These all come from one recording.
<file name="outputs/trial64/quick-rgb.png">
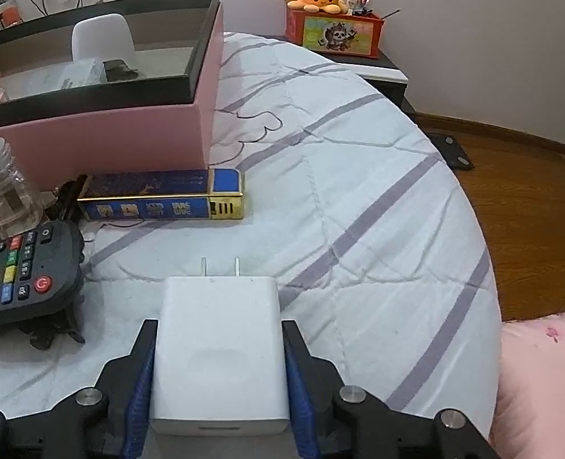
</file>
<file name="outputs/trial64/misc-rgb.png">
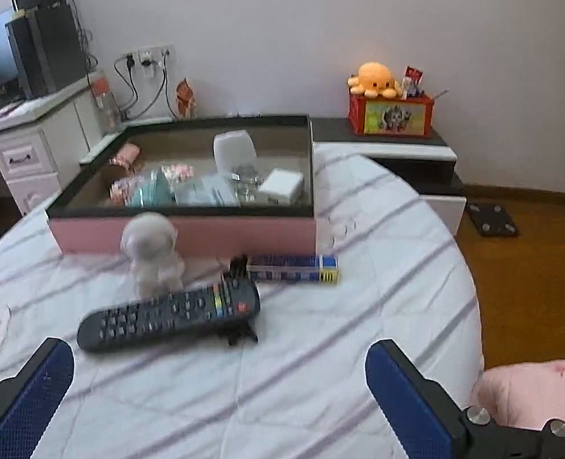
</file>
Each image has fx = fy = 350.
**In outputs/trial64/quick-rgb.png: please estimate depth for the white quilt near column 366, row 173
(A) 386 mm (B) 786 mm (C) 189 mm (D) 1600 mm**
(C)

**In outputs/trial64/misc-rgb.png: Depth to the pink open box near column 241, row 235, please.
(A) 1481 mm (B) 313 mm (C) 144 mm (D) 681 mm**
(B)

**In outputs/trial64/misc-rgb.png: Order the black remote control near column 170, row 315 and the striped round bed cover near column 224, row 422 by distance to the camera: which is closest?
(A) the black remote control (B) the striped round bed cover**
(B)

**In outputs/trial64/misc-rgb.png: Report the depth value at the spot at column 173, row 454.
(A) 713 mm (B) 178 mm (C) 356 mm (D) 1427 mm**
(B)

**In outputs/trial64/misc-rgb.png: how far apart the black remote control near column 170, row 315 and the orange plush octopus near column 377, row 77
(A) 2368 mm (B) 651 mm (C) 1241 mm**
(C)

